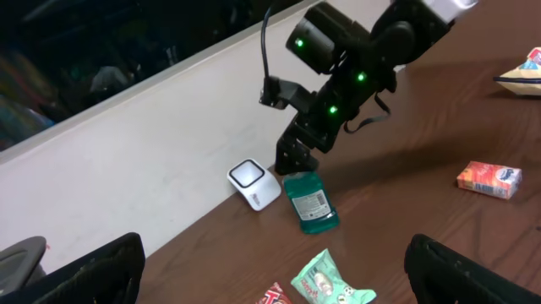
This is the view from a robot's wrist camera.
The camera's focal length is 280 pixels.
The estimated width of the orange packet at (x=493, y=180) is 0.049 m.
The orange packet at (x=493, y=180) appears at a camera distance of 0.434 m.
